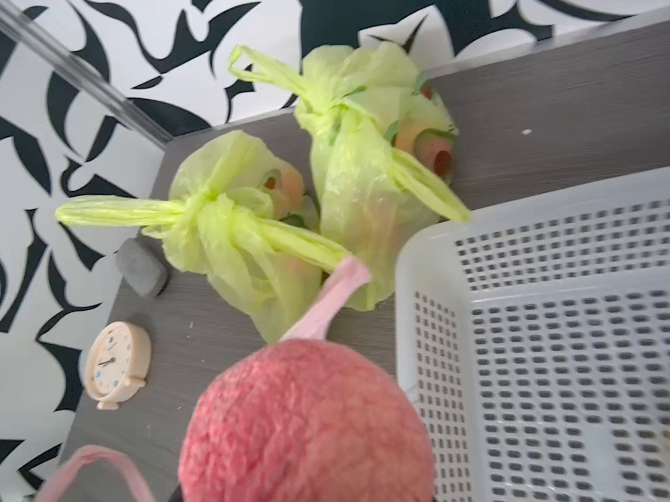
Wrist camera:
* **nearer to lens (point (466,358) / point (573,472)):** point (573,472)
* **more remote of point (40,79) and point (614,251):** point (40,79)
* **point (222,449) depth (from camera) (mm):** 70
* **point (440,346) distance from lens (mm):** 344
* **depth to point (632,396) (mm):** 318
